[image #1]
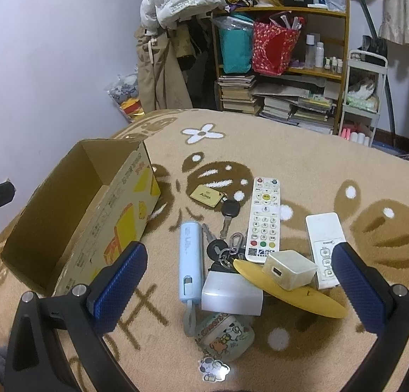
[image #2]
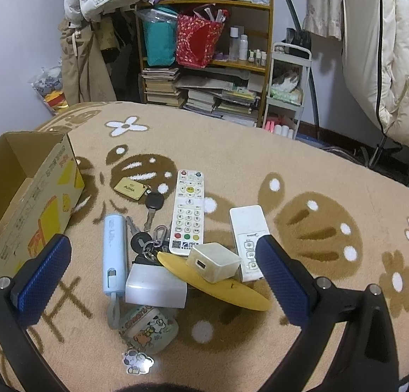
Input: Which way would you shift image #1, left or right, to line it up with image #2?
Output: left
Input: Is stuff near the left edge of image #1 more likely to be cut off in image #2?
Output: yes
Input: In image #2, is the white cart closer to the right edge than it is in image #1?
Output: no
